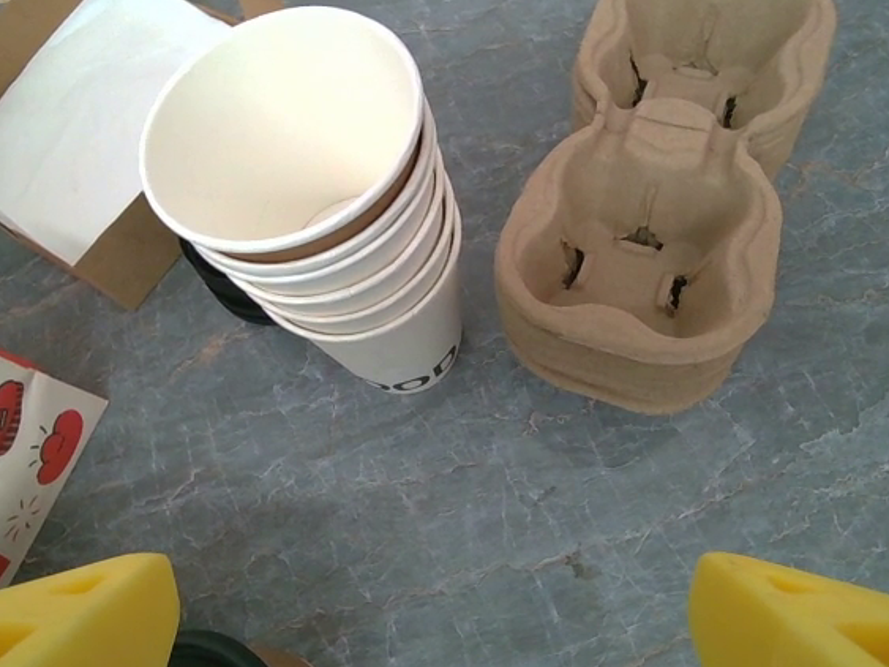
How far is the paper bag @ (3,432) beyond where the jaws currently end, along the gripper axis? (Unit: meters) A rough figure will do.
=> Approx. 0.17 meters.
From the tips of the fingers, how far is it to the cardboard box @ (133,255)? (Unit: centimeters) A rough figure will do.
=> About 33 centimeters.
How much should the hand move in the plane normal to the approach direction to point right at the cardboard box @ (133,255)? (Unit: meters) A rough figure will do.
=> The gripper should go 0.17 meters to the left and 0.04 meters down.
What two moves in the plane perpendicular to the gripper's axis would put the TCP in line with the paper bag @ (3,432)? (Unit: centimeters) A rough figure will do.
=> Aligning the claw with the paper bag @ (3,432) in the tool frame takes 20 centimeters to the left and 9 centimeters down.
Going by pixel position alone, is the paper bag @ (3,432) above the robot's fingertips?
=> Yes.
